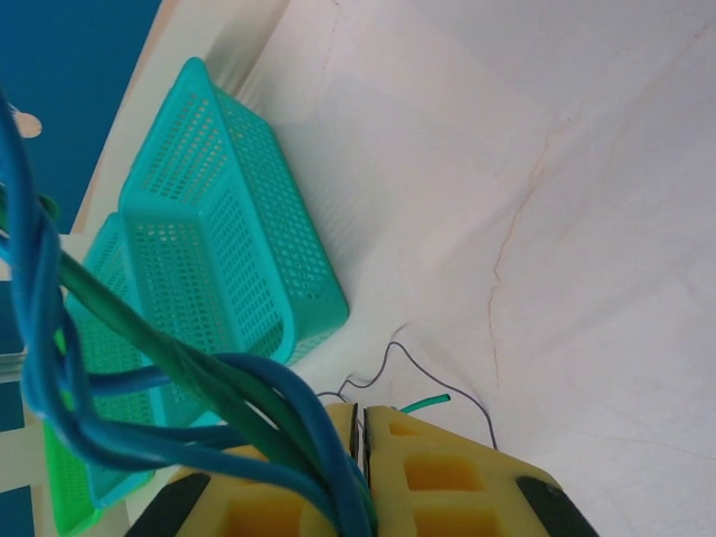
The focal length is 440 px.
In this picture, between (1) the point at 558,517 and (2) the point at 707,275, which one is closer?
(1) the point at 558,517

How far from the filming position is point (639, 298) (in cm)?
26.6

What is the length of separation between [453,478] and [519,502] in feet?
0.05

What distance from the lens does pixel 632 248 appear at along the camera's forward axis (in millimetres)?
269

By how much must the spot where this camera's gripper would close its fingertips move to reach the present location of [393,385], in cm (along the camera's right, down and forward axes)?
(3.2, 7.1, 29.9)

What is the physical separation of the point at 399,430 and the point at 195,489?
0.04 meters

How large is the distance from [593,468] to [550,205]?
17.5 centimetres

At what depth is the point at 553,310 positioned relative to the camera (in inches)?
11.85

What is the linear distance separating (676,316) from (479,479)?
0.25m

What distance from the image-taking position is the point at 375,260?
1.355 feet

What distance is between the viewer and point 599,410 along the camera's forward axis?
279mm

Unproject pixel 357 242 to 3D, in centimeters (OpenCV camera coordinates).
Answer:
(0.2, -2.6, 42.9)

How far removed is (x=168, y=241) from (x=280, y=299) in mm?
330

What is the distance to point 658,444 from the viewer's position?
0.842 ft

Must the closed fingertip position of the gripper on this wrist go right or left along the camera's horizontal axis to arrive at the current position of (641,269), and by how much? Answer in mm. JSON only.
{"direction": "right", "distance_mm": 173}

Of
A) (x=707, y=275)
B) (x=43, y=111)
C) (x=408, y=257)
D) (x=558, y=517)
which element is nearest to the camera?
(x=558, y=517)

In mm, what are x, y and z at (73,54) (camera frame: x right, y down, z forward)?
(-308, -233, 474)

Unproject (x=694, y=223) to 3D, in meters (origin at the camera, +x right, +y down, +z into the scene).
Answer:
(0.194, -0.026, 0.249)

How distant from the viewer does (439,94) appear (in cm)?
37.1

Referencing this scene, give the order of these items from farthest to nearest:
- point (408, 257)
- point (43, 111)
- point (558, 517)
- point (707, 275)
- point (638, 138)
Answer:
point (43, 111) → point (408, 257) → point (638, 138) → point (707, 275) → point (558, 517)

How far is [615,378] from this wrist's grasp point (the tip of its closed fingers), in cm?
24.4

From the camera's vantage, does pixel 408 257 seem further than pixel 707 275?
Yes

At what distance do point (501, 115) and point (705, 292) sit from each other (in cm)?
17.8

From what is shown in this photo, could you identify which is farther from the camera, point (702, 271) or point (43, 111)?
point (43, 111)

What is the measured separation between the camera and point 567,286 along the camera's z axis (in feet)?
0.97

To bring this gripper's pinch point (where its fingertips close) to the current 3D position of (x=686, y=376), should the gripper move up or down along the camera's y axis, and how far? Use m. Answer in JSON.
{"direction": "down", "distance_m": 0.028}

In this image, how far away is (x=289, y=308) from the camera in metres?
0.33
